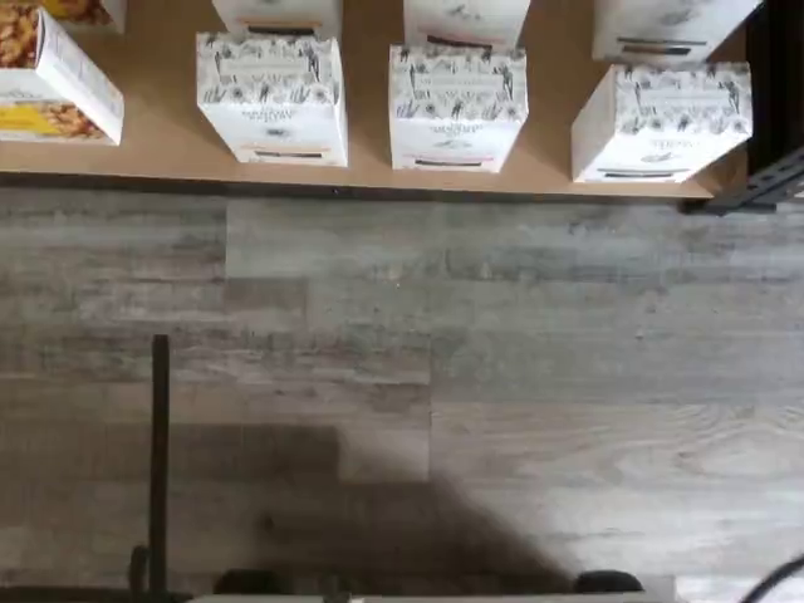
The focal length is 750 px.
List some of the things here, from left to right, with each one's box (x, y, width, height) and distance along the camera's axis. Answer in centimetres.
white yellow food box: [0, 4, 124, 140]; 69.2 cm
white patterned box: [197, 34, 151, 132]; 66.1 cm
white patterned box: [389, 46, 140, 126]; 66.4 cm
white patterned box: [572, 63, 180, 119]; 66.2 cm
white patterned box: [593, 0, 170, 65]; 77.5 cm

